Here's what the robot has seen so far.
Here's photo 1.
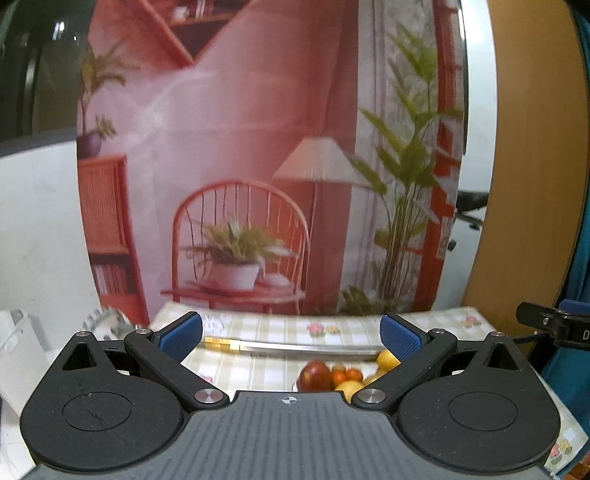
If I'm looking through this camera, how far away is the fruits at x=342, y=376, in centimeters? 45.6
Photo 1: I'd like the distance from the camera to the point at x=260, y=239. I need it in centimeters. 78.9
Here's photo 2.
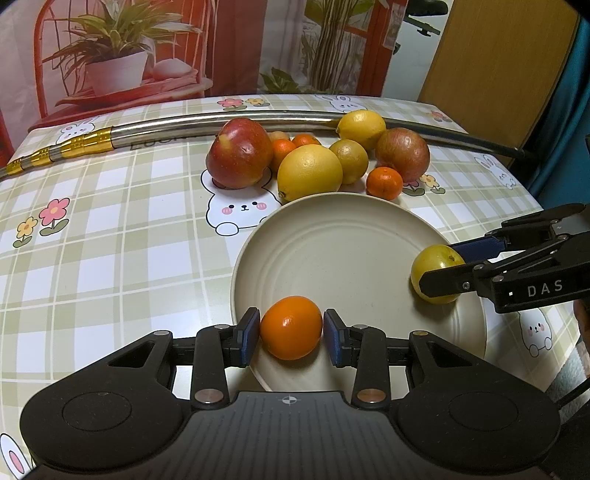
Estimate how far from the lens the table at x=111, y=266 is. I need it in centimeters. 18.8
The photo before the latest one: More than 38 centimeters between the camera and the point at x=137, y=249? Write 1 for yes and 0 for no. 1
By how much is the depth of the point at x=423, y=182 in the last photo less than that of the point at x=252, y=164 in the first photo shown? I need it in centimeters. 39.2
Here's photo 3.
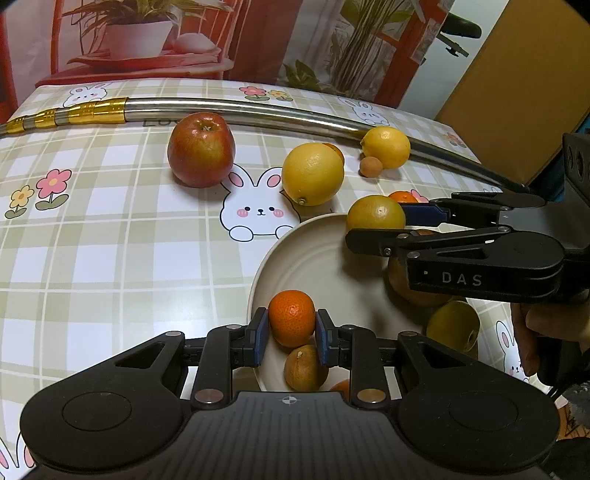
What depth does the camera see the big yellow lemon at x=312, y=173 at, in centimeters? 21.7
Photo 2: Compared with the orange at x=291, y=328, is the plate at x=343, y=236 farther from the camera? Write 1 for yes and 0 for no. 1
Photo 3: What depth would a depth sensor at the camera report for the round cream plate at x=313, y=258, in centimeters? 21.3
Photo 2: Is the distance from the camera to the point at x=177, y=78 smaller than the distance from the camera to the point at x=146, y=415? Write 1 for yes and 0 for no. 0
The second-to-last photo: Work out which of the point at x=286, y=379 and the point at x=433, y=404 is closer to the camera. point at x=433, y=404
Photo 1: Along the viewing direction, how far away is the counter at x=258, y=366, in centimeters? 51.6
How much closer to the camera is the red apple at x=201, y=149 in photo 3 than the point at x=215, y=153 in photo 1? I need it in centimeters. 49.6
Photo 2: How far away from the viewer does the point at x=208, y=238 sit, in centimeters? 21.9
